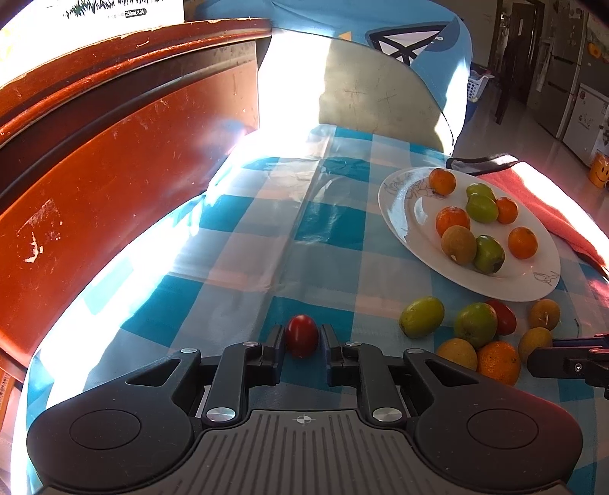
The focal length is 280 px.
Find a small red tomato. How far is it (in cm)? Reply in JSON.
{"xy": [301, 334], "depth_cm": 15.1}
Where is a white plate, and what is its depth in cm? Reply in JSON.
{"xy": [409, 205], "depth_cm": 25.8}
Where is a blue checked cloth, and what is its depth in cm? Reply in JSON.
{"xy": [286, 234], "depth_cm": 23.3}
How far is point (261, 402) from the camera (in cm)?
14.3
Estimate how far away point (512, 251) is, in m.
0.214
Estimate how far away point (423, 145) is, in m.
0.382
